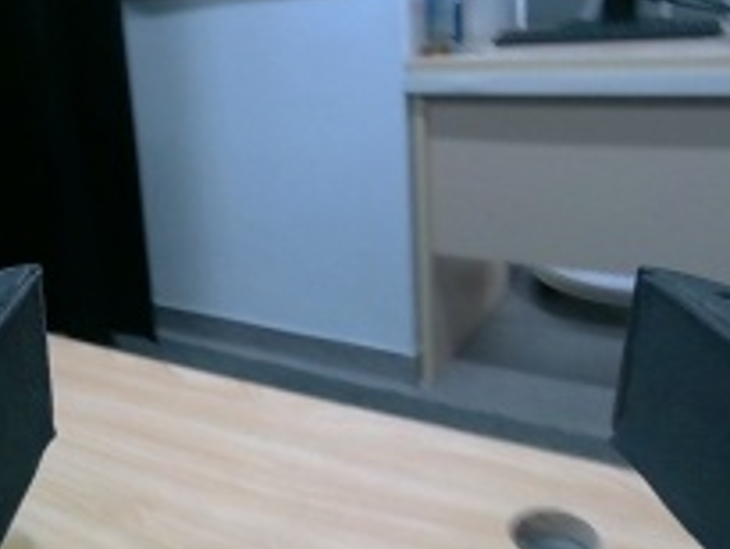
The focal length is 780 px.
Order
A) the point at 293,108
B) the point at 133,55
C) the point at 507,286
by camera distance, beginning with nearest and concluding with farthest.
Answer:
the point at 293,108
the point at 133,55
the point at 507,286

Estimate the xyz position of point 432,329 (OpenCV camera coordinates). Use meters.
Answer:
(0.144, 0.123, 1.766)

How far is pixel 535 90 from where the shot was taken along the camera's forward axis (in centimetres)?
144.1

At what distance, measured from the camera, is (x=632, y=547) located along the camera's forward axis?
0.46 meters

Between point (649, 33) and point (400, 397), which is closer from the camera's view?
point (649, 33)

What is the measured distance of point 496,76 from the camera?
1.47 meters

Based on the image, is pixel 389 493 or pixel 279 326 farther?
pixel 279 326

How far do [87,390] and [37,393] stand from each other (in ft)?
1.97

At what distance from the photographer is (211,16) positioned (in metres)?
1.70

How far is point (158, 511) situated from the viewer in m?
0.50

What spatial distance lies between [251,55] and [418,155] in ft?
1.44

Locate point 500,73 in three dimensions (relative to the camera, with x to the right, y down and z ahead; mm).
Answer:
(243, -371, 1460)

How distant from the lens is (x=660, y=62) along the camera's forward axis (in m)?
1.34

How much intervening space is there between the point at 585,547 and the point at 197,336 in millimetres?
1680

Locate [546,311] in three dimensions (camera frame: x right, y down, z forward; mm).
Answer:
(462, 97, 2088)

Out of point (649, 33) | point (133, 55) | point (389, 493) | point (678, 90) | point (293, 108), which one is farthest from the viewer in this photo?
point (133, 55)

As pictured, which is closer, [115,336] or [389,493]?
[389,493]

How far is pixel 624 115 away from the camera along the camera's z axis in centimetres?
140.5

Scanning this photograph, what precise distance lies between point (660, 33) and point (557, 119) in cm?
28.7

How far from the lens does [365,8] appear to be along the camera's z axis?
5.048 ft

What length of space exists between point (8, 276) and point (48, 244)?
1780mm

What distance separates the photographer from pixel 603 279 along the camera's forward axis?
198.2 cm

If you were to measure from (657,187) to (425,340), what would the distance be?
0.58 m
